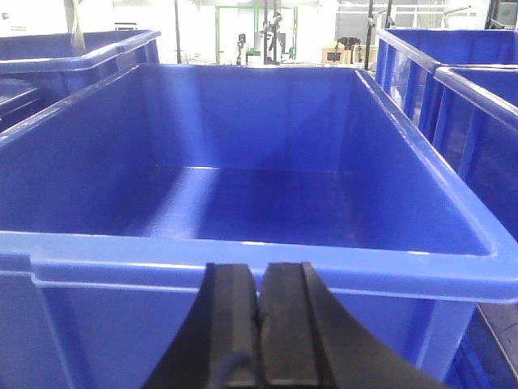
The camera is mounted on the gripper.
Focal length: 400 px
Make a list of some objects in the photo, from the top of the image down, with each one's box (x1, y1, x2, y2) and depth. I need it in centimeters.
1. blue plastic bin: [376, 29, 518, 139]; 72.5 cm
2. blue plastic bin: [0, 30, 160, 105]; 49.6 cm
3. blue plastic bin: [0, 65, 518, 389]; 51.7 cm
4. blue plastic bin: [433, 67, 518, 240]; 45.0 cm
5. blue plastic bin: [0, 79, 43, 132]; 45.1 cm

